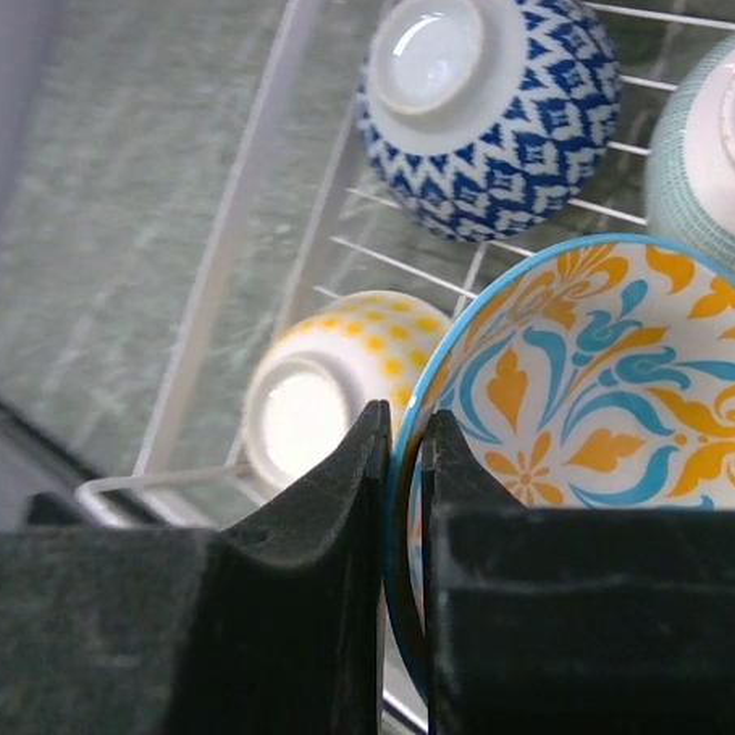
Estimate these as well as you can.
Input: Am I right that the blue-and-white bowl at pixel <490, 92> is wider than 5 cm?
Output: Yes
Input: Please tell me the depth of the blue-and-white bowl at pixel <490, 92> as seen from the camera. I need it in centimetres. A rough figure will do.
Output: 23 cm
